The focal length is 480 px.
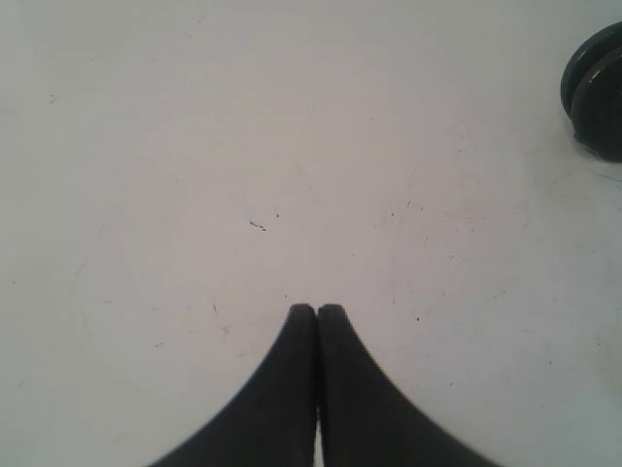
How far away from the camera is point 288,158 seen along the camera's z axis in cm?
38.4

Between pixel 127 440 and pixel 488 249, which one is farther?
pixel 488 249

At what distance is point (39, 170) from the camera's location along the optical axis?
368mm

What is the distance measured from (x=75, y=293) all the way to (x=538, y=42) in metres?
0.520

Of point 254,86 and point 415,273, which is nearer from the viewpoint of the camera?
point 415,273

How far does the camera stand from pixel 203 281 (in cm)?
29.0

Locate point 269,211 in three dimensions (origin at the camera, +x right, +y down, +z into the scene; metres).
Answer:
(-0.028, 0.000, 0.337)

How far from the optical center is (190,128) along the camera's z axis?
412 millimetres

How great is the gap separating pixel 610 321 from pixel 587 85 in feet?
0.567

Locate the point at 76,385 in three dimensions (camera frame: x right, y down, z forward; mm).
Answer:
(-117, 87, 243)

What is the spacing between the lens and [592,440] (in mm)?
224

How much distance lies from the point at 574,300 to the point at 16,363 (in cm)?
31.1

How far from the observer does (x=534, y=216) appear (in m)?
0.336

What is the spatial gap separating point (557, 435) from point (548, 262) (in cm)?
11.3

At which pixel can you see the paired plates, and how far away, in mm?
(596, 91), 348 mm

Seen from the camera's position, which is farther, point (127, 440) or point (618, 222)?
point (618, 222)

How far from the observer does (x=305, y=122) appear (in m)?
0.423

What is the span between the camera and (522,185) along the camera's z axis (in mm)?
361
